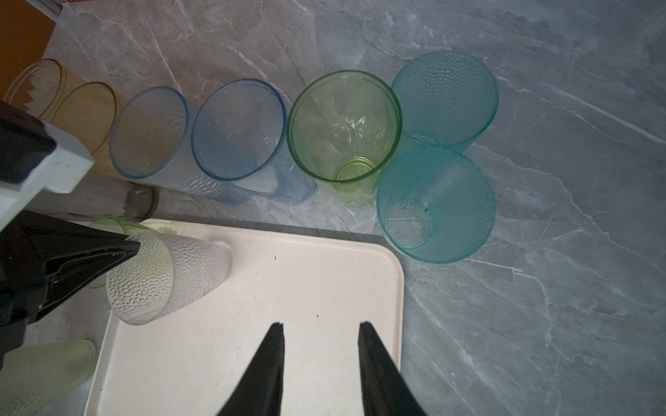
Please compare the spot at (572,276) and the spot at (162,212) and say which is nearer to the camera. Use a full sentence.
The nearer to the camera, of the spot at (572,276) and the spot at (162,212), is the spot at (572,276).
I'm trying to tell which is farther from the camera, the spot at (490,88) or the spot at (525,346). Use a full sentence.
Out of the spot at (490,88) and the spot at (525,346), the one further from the camera is the spot at (525,346).
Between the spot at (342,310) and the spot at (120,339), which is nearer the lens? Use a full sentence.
Weighing the spot at (120,339) against the spot at (342,310) for camera distance, the nearer is the spot at (342,310).
